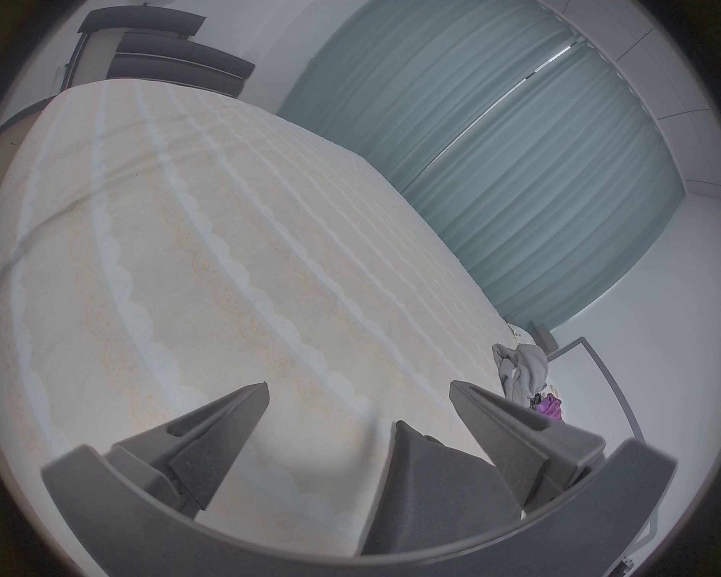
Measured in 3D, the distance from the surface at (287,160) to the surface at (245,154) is 0.096 meters.
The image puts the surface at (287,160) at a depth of 0.315 meters.
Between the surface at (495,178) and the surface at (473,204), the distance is 0.246 meters.
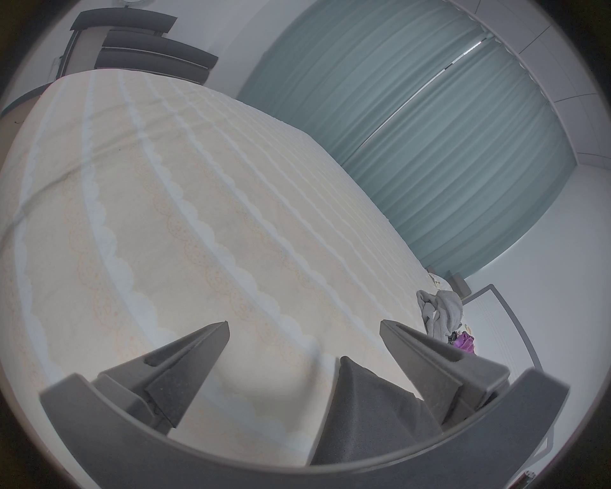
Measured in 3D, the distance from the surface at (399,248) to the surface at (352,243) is 0.530 meters.
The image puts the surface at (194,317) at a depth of 0.092 meters.
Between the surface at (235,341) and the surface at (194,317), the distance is 0.033 meters.
